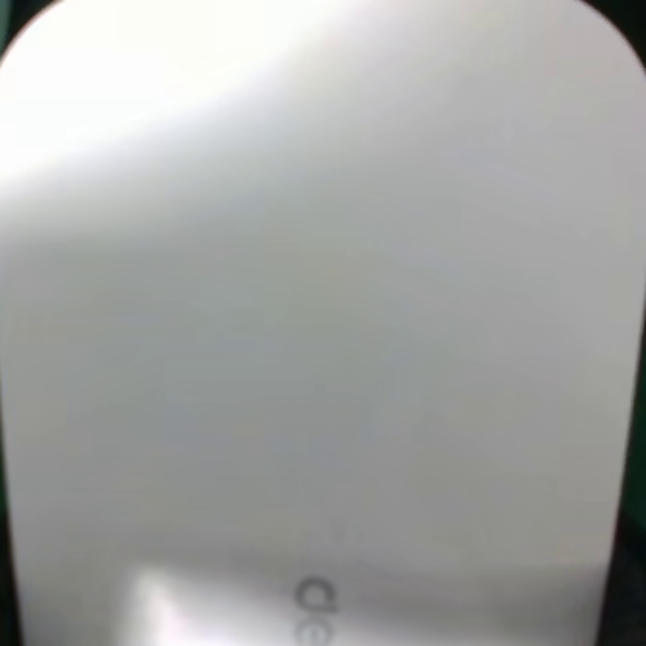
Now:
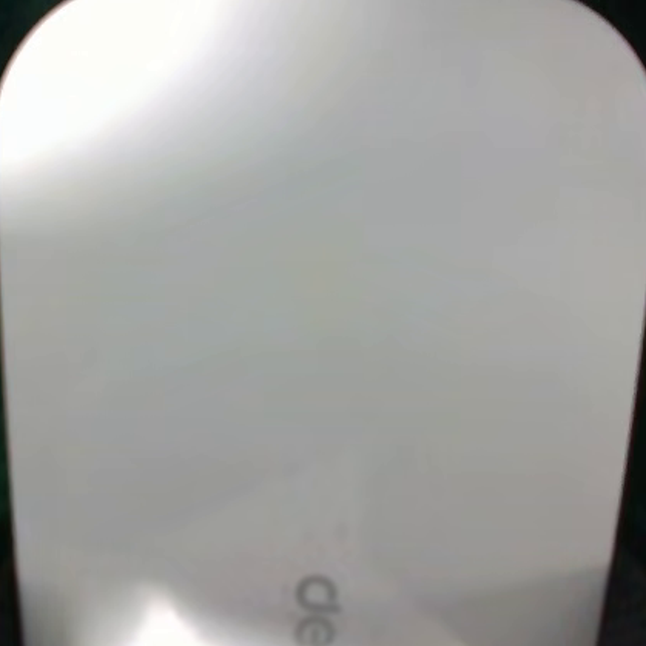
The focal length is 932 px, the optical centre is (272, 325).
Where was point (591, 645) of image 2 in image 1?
on the gripper
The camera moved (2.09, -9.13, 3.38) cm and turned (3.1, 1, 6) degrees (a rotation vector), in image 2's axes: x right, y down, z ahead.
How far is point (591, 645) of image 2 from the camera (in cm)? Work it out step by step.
Match in image 1: it moves with the camera, so can't triangulate
Estimated depth ≈ 9.0 cm
